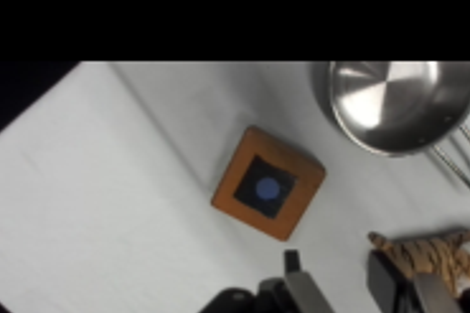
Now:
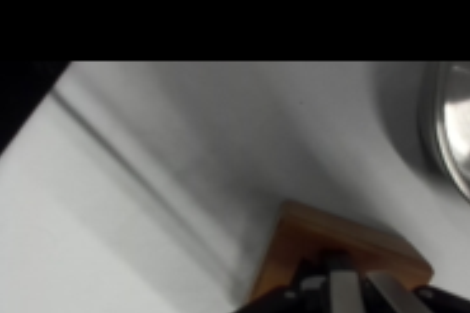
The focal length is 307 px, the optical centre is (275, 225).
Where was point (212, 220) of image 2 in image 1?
[205, 133]
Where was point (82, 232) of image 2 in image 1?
[119, 130]
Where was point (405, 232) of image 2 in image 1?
[319, 157]
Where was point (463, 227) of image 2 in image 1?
[352, 159]
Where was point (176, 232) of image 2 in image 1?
[181, 138]
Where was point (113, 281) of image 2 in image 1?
[134, 166]
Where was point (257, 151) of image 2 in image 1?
[238, 93]
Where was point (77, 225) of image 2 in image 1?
[117, 124]
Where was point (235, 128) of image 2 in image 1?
[226, 77]
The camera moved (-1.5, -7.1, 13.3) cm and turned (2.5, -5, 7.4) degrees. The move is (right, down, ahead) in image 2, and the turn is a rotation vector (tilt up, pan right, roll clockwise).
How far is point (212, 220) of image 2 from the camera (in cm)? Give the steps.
In image 1: (205, 133)
Lens distortion: small
Corrected for the turn = (205, 133) rotated by (-2.5, 5, -7.4) degrees = (223, 157)
Disparity in y = 157 - 220 = -63 px
Pixels from centre = 157 - 225 = -68 px
Depth = (focal length · move down - pixels from centre · move ahead) / disparity = (307 · (-7.1) - (-68) · 13.3) / (-63) = (-2179.7 - (-904.4)) / (-63) = -1275.3 / (-63) = 20.2 cm
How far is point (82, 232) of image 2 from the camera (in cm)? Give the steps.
In image 1: (119, 130)
Lens distortion: small
Corrected for the turn = (119, 130) rotated by (-2.5, 5, -7.4) degrees = (143, 166)
Disparity in y = 166 - 232 = -66 px
Pixels from centre = 166 - 225 = -59 px
Depth = (focal length · move down - pixels from centre · move ahead) / disparity = (307 · (-7.1) - (-59) · 13.3) / (-66) = (-2179.7 - (-784.7)) / (-66) = -1395 / (-66) = 21.1 cm
